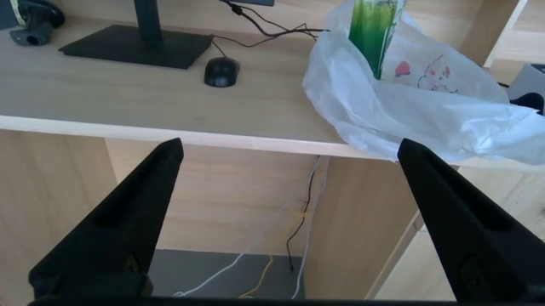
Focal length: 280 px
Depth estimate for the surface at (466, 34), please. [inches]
Estimated at 26.6 in.
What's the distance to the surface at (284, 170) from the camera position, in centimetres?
Estimated at 87.0 cm.
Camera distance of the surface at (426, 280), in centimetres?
48.2 cm or so.
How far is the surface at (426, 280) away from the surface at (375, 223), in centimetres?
12.4 cm
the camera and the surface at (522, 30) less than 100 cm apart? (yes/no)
yes
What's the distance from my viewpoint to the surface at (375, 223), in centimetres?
It's roughly 51.8 cm from the lens.
